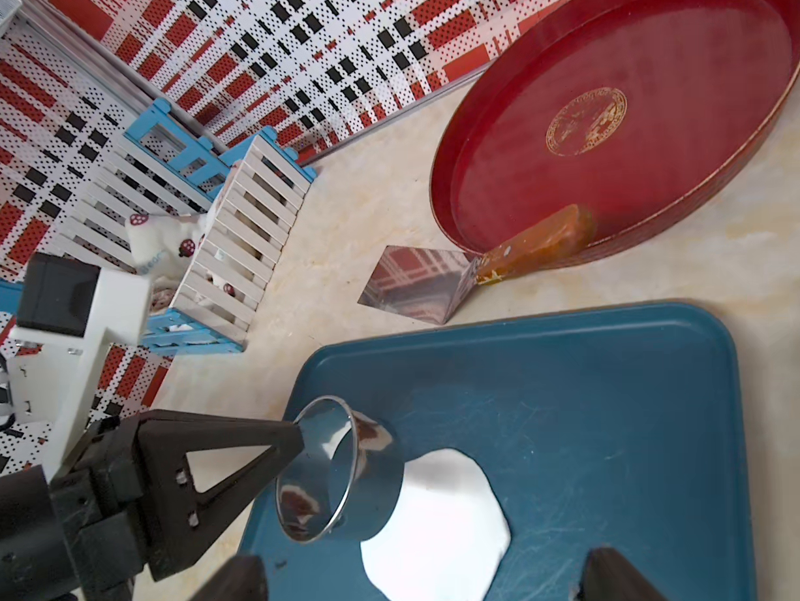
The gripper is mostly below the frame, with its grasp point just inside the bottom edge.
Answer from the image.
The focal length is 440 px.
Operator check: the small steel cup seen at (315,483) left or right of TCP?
Left
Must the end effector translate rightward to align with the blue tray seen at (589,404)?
Yes
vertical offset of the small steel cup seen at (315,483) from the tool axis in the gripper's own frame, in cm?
Down: 9.8 cm
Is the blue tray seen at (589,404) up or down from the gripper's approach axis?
Down
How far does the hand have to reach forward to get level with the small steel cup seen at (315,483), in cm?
About 13.1 cm
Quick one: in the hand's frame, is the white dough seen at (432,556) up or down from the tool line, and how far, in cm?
Down: 15.7 cm
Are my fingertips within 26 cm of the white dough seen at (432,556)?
Yes
